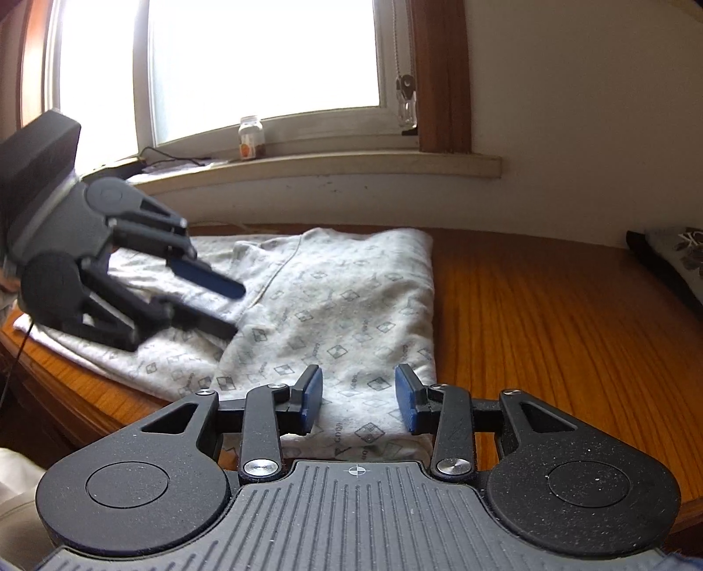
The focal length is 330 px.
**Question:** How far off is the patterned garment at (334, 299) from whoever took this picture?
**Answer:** 0.234 meters.

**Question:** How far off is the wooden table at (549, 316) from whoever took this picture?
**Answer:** 0.260 meters.

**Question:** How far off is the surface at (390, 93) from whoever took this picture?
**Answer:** 0.489 meters.

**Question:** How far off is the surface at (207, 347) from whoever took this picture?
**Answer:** 0.232 meters.

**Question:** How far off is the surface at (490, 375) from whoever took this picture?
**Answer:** 0.206 meters.

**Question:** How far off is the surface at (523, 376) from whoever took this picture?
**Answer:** 0.201 meters.

